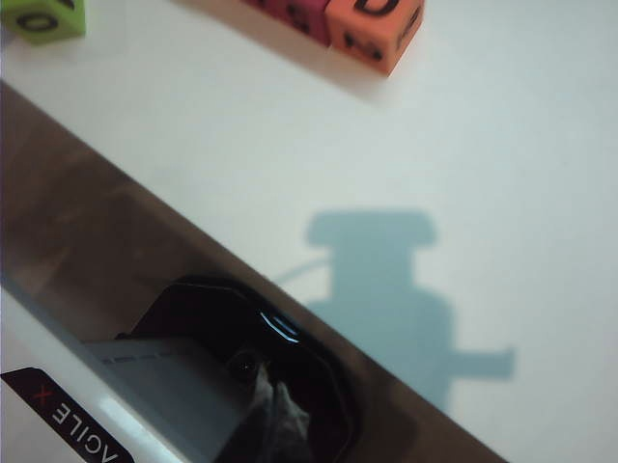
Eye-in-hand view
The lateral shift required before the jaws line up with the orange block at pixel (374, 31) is 4.3 centimeters to the right.
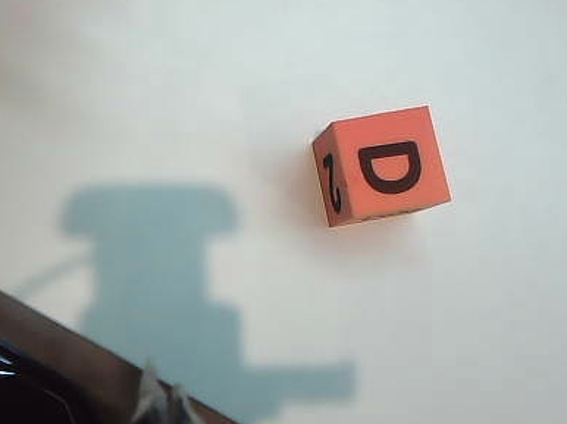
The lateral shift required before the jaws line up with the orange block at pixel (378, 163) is 7.9 centimeters to the right.
